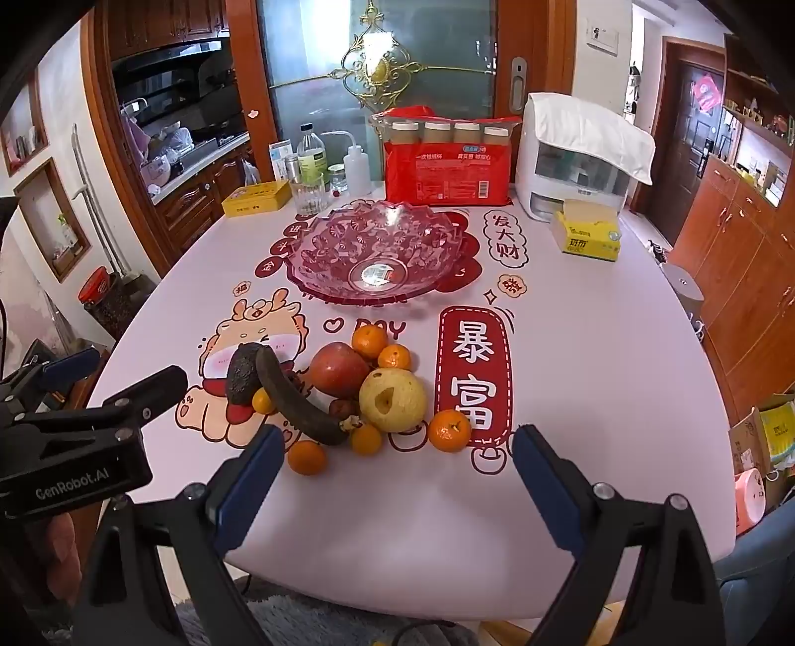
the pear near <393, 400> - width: 7.0 centimeters
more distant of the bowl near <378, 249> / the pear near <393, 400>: The bowl
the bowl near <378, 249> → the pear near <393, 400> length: 32.7 centimeters
